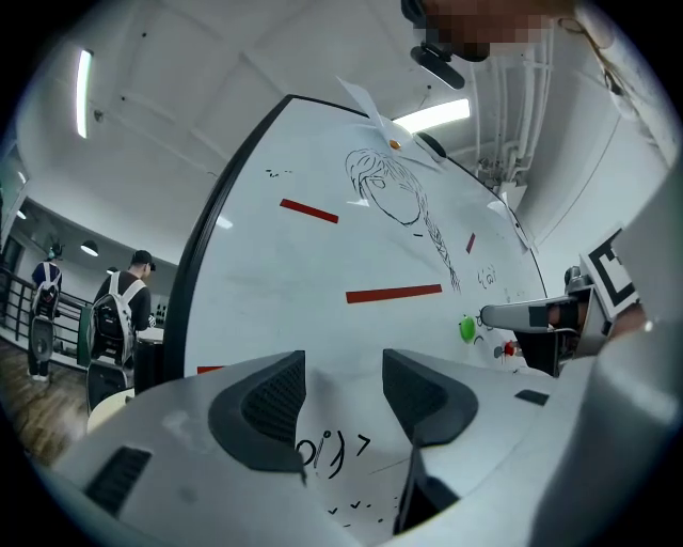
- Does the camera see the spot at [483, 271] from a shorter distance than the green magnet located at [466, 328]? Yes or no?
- no
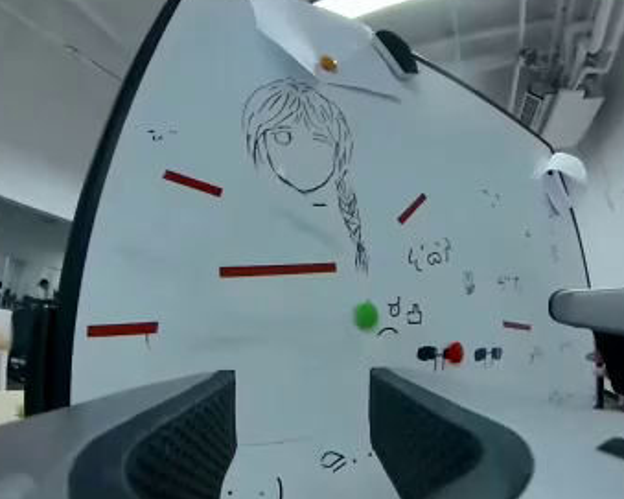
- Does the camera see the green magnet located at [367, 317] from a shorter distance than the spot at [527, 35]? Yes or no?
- yes
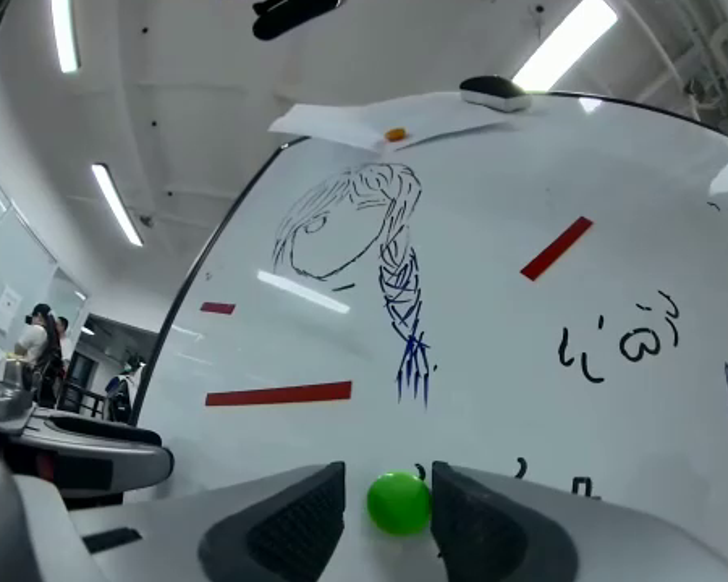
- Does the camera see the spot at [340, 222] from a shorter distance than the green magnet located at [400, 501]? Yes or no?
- no
